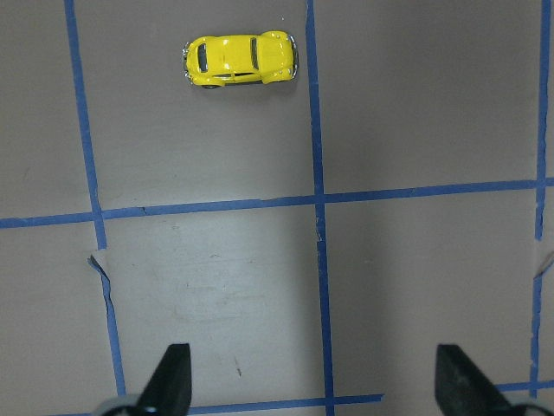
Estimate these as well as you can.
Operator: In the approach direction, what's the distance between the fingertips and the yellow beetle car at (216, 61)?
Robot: 24.9 centimetres
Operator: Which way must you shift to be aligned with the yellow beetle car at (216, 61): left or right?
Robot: Left
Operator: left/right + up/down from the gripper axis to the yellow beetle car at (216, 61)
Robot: Left 7.4 centimetres and up 17.7 centimetres
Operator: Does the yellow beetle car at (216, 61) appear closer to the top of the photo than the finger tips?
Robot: Yes
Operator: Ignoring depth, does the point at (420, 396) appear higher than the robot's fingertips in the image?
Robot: No
